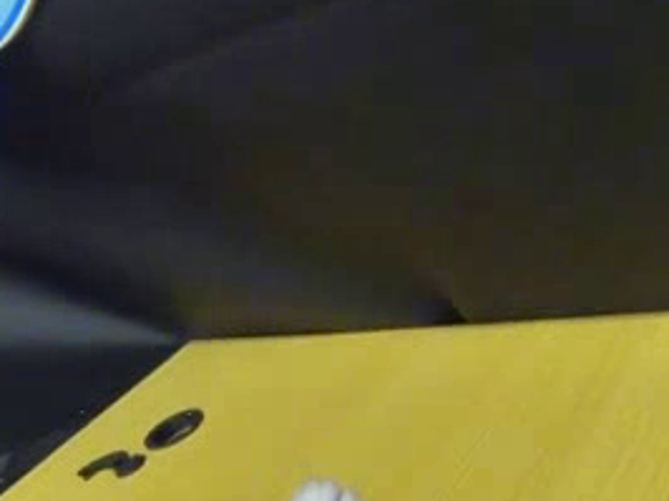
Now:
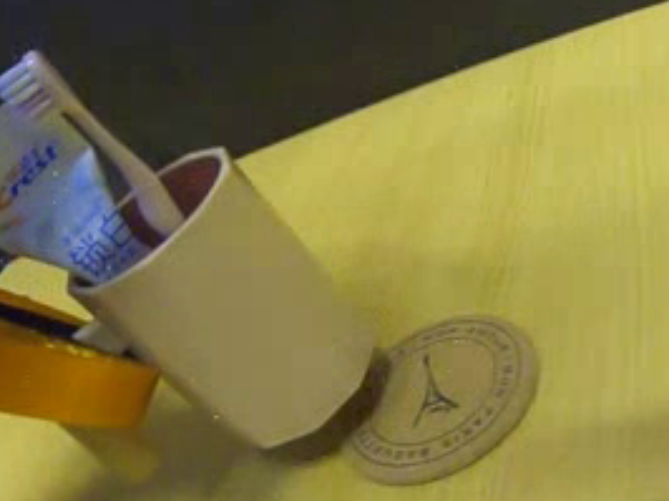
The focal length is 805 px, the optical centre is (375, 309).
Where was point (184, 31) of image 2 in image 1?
[536, 150]
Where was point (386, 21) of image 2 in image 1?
out of view
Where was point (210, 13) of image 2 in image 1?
[584, 134]
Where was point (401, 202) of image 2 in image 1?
out of view
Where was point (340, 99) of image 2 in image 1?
out of view
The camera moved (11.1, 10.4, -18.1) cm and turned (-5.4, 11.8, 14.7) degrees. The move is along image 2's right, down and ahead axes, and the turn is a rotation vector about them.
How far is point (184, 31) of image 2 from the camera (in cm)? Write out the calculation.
Match in image 1: (536, 150)
Lens distortion: too large to triangulate
Estimated depth ~ 54.5 cm
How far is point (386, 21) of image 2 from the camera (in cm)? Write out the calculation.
Match in image 1: out of view, so can't triangulate
Estimated depth ~ 52.8 cm
